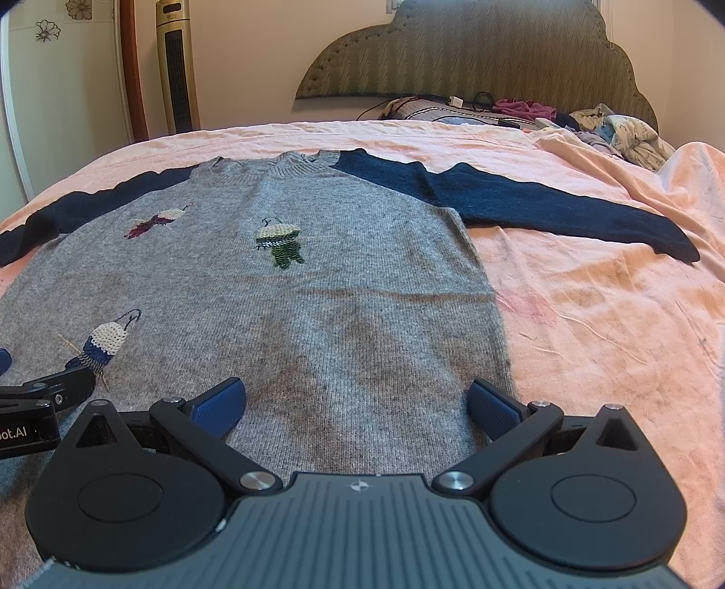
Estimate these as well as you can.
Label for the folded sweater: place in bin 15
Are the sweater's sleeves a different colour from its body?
Yes, they are.
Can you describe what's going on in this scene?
A grey sweater with dark navy sleeves is spread out on a bed covered with a rumpled peach-coloured sheet, with a dark gripper in the foreground. Behind it are a scalloped headboard, a pile of fabric items and a tall gold and black appliance standing by the wall.
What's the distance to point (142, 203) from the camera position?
Somewhere near 31.1 centimetres.
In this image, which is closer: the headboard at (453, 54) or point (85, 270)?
Point (85, 270) is the nearer one.
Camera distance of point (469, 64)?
111.4 centimetres, roughly.
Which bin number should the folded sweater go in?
Bin 15
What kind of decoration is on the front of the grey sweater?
Small embroidered or knitted motifs
